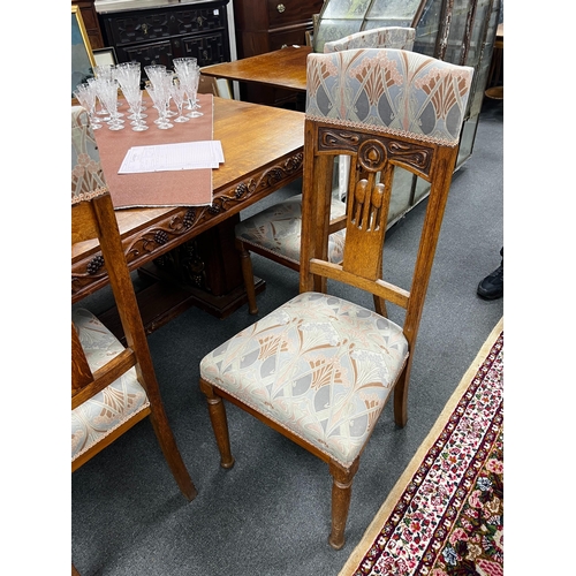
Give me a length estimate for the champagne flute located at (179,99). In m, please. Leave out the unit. 0.15
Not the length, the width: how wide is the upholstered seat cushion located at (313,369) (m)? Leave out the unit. 0.49
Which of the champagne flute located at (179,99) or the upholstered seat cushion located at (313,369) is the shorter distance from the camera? upholstered seat cushion
